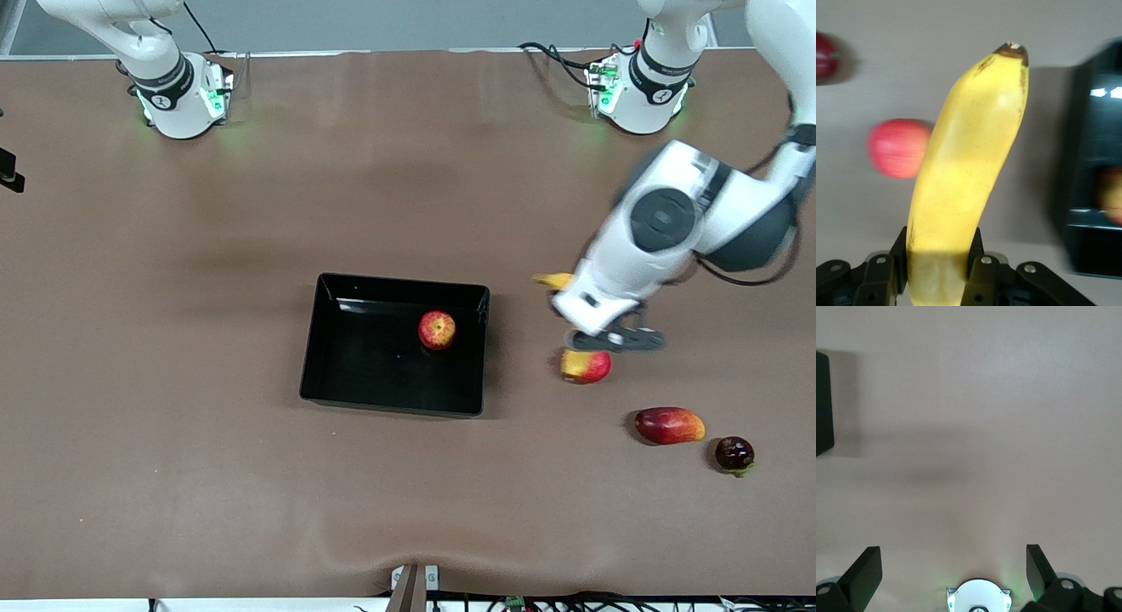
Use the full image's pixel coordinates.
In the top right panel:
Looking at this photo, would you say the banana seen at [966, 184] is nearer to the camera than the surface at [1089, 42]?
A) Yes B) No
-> A
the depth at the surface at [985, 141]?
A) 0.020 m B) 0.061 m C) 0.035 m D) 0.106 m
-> D
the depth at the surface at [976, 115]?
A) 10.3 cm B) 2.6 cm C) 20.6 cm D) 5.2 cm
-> A
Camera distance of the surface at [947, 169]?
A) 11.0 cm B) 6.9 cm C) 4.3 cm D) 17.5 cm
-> A
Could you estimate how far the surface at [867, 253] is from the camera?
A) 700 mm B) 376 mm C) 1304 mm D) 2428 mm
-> B
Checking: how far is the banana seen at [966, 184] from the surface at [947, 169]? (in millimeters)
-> 11 mm.
